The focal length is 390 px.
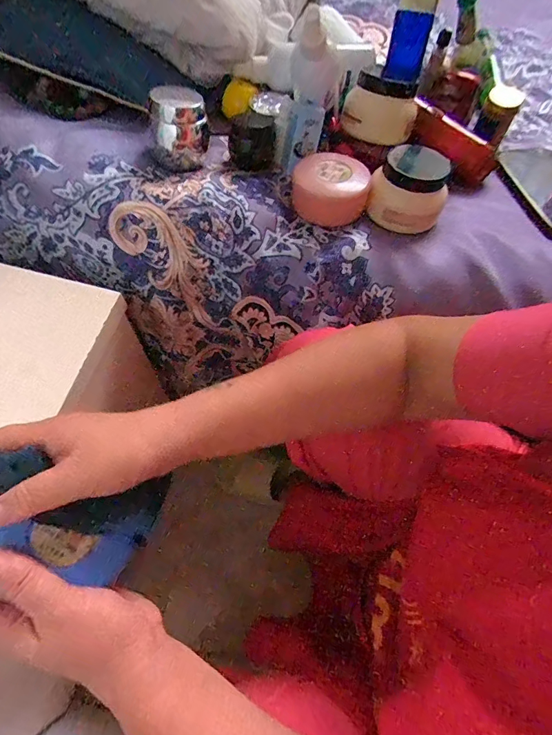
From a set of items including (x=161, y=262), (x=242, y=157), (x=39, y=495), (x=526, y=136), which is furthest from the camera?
(x=526, y=136)

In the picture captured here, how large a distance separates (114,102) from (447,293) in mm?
444

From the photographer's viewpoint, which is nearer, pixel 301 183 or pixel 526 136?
pixel 301 183

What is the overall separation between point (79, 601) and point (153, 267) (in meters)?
0.319

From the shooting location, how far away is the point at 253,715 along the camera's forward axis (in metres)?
0.259

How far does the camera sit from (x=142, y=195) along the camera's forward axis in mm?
420

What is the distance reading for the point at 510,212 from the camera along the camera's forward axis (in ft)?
1.542

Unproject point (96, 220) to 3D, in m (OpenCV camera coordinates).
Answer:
(-0.191, -0.156, 0.419)

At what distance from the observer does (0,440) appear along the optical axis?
0.251m

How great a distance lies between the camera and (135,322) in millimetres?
488

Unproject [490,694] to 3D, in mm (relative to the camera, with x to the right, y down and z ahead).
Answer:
(155, 236, 285)

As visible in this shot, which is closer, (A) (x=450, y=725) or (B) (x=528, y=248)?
(A) (x=450, y=725)

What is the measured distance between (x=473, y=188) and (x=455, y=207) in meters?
0.051

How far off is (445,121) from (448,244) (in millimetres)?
179

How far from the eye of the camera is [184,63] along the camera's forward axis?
0.497m

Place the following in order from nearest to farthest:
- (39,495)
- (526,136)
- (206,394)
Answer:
(39,495), (206,394), (526,136)

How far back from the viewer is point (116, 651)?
232mm

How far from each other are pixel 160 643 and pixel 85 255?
377 mm

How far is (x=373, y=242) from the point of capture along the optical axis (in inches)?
16.93

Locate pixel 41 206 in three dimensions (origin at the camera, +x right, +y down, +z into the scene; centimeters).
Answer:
(-25.0, -17.2, 42.0)

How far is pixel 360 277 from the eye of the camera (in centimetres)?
42.3

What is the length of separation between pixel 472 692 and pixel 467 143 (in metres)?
0.559
